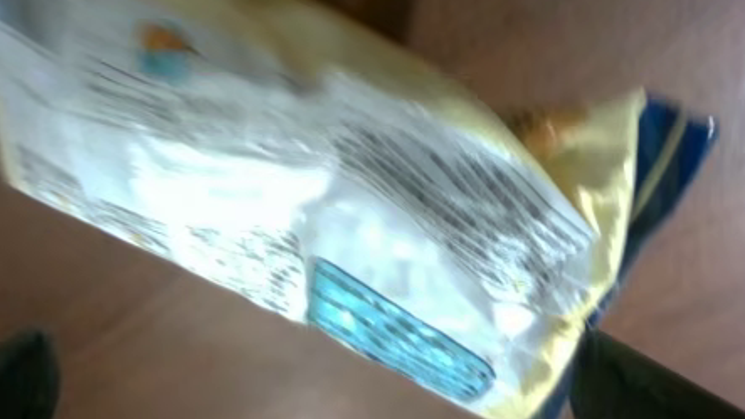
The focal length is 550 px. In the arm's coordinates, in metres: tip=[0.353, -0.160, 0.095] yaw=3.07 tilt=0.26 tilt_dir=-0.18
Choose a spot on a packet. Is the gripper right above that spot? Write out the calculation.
Packet: at (217, 120)
Where the gripper would land: (364, 219)
Offset right in the picture ≈ -0.037 m
Offset up in the picture ≈ 0.025 m
Picture right, in the arm's axes = (cos(yaw), sin(yaw)) = (cos(3.07), sin(3.07)) = (-0.997, 0.072)
Picture up, in the arm's axes = (-sin(yaw), cos(yaw)) = (-0.072, -0.997)
Move = offset right × picture right + offset up × picture up = -0.037 × (-0.997, 0.072) + 0.025 × (-0.072, -0.997) = (0.035, -0.028) m
Goal = tip + move = (0.353, -0.160) + (0.035, -0.028) = (0.388, -0.188) m
Length of the move = √(0.035² + (-0.028)²) = 0.045 m
Lined up (within 0.02 m)? 0.045 ≥ 0.02, so no
